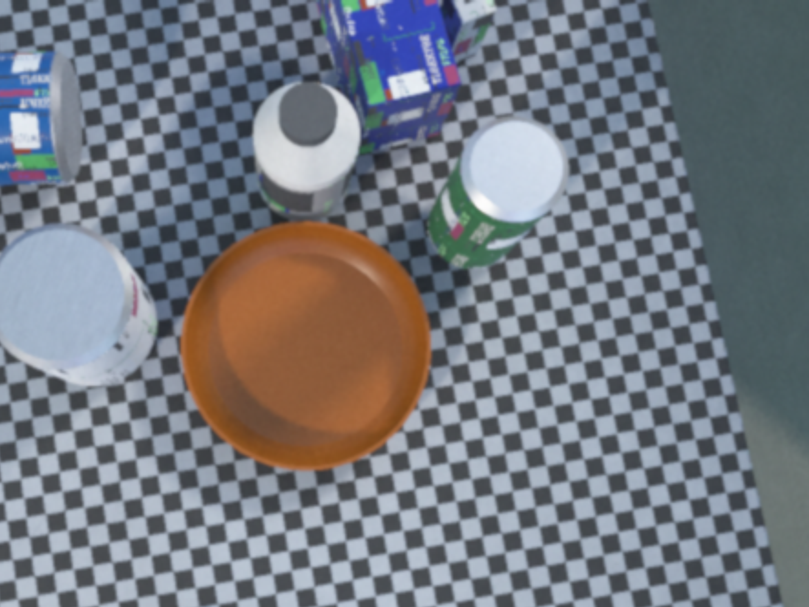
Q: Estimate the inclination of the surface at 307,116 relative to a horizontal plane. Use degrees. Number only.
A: 0
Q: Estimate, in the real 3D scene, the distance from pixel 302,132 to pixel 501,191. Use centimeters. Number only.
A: 10.3
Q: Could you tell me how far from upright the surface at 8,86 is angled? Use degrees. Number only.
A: 80
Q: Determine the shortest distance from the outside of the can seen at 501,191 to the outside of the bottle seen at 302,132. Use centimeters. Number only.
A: 5.1
